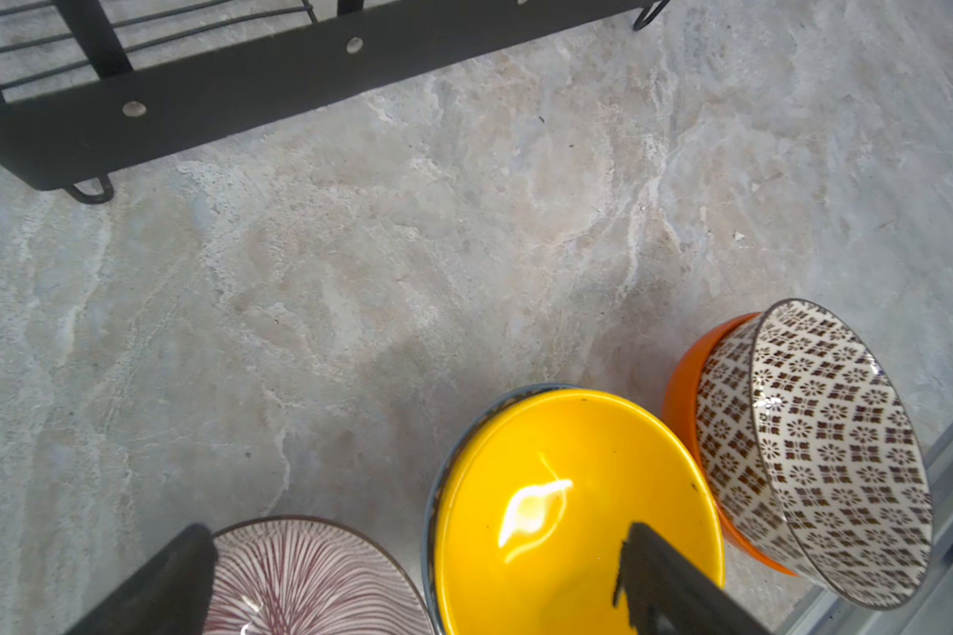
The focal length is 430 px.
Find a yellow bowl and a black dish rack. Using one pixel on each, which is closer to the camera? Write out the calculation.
Yellow bowl: at (573, 465), depth: about 18.2 cm
Black dish rack: at (97, 45), depth: about 14.4 cm
Compare the depths: 14.4 < 18.2
Answer: black dish rack
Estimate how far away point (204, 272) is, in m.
0.217
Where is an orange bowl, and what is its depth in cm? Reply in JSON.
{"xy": [678, 415], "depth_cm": 20.5}
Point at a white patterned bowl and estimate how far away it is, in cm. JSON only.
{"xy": [813, 465], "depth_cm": 22.3}
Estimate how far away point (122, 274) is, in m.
0.209
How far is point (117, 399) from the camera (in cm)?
19.7
